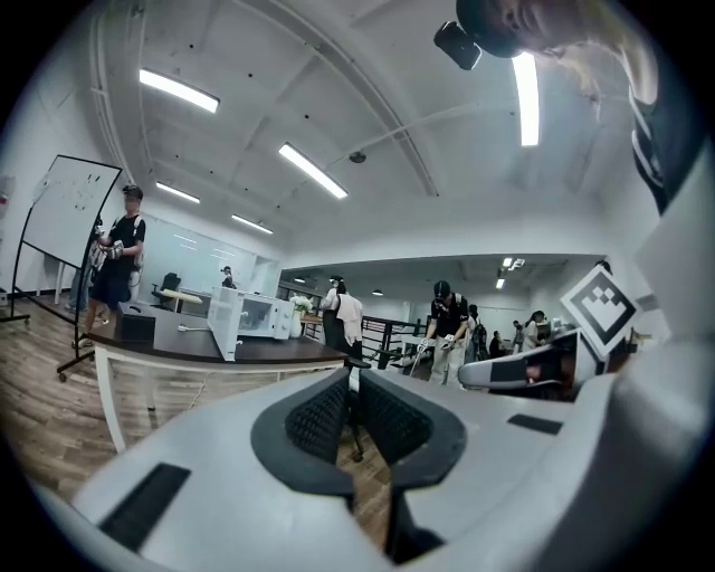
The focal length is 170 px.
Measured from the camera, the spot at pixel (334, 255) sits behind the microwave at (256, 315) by 3.43m.
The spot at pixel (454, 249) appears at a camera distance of 2.54m.
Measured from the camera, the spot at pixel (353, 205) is 4.10m away.
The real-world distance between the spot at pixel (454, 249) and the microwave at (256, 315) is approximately 2.85m.
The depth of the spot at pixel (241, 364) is 0.56m.
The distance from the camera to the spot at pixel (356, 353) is 1.49m.
